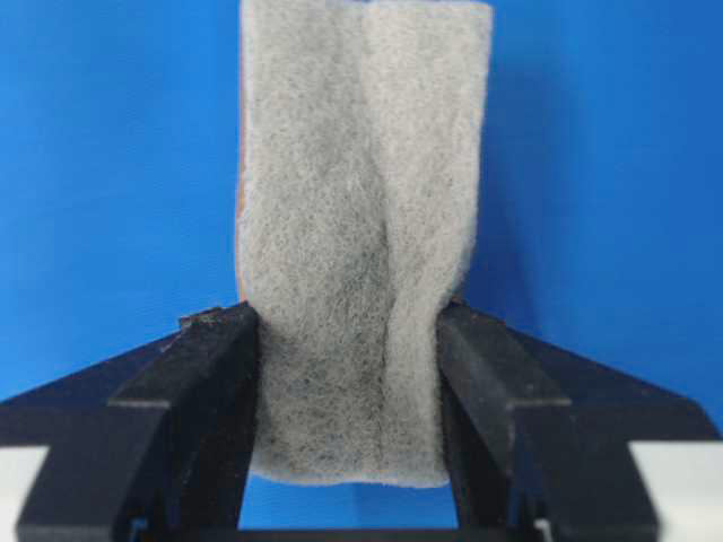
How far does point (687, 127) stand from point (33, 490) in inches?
7.08

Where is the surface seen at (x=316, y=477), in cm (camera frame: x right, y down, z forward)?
(-0.8, 4.1, 15.4)

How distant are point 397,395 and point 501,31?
10.8cm

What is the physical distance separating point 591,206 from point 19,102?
0.528ft

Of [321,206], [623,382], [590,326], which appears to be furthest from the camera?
[590,326]

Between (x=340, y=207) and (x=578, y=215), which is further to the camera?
(x=578, y=215)

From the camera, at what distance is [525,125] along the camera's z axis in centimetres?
19.6

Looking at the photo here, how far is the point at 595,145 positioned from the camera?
0.636 ft

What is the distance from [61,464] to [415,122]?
0.311 ft

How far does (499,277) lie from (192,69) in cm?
10.1

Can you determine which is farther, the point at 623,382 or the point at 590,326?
the point at 590,326

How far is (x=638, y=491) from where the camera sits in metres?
0.068

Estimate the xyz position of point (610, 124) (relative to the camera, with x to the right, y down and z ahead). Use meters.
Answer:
(0.067, -0.041, 0.194)

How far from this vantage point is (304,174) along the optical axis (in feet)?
0.462

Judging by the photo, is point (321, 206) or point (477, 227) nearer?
point (321, 206)

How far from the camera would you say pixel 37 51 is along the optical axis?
0.207 meters

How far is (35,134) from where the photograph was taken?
8.10 inches

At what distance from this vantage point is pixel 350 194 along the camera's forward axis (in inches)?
5.62

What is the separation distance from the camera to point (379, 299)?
5.81 inches

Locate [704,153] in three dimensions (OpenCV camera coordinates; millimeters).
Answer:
(90, -34, 191)

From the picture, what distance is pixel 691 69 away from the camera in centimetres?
19.3

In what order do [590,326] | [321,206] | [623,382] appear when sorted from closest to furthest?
1. [623,382]
2. [321,206]
3. [590,326]

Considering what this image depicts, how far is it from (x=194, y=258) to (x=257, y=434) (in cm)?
6.5
